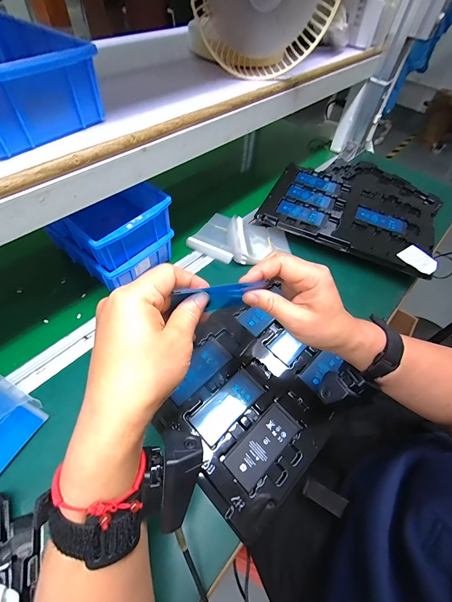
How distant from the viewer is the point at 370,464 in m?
0.43

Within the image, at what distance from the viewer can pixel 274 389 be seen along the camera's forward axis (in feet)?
1.23

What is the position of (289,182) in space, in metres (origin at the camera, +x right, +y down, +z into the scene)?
(0.142, -0.263, 0.611)

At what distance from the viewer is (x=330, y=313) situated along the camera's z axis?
25.3 cm

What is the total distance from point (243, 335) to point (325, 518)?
278mm

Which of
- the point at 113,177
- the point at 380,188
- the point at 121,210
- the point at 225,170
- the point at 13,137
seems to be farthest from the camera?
the point at 225,170

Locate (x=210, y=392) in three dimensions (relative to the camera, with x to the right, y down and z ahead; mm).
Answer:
(-20, 122, 367)

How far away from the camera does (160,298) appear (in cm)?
18.8

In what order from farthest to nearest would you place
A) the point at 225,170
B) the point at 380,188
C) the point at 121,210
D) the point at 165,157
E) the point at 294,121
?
the point at 225,170
the point at 294,121
the point at 380,188
the point at 121,210
the point at 165,157

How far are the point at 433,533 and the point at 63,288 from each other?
1.737ft

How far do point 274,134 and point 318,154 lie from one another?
0.16 m

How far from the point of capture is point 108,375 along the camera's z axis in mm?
161

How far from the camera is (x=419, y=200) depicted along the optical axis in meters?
0.64

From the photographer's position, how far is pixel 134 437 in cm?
16.3

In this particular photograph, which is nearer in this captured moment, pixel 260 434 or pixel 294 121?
pixel 260 434

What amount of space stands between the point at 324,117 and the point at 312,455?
2.771 ft

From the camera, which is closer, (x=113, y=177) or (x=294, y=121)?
(x=113, y=177)

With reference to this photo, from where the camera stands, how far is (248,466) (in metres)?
0.32

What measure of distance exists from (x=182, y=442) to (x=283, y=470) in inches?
6.66

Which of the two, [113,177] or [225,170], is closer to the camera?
[113,177]

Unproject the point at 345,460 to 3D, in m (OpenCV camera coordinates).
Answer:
(0.207, 0.277, 0.477)

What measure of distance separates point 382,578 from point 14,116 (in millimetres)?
484

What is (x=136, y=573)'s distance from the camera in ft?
0.63
